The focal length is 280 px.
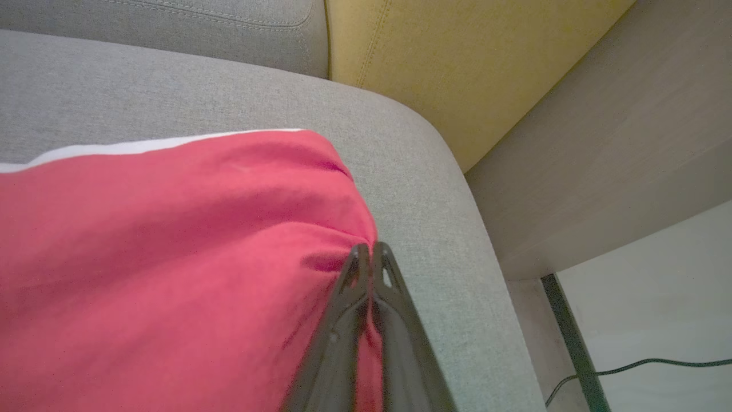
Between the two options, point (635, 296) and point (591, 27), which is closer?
point (591, 27)

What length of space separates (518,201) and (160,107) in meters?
0.494

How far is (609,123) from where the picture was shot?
0.354 m

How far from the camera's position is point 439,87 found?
14.14 inches

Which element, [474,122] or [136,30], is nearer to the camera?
[136,30]

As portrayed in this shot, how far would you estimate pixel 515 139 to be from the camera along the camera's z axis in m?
0.473

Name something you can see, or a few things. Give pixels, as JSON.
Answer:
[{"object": "dark cable", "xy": [628, 367]}, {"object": "garment", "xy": [171, 241]}, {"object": "grey cushion", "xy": [171, 74]}]

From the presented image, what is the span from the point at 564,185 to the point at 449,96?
217 millimetres

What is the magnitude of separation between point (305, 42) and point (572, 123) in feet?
1.283

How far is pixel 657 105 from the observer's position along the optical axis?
30.6 cm

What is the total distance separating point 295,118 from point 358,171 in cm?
7.0

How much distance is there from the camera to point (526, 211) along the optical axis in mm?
466

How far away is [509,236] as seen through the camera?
49.7 centimetres

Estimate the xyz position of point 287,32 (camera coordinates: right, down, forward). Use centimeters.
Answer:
(-10.2, -25.4, 36.0)

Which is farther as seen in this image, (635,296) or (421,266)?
(635,296)

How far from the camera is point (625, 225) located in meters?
0.431

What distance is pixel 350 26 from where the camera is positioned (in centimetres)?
34.3

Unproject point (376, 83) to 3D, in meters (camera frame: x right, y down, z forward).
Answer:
(0.012, -0.185, 0.357)
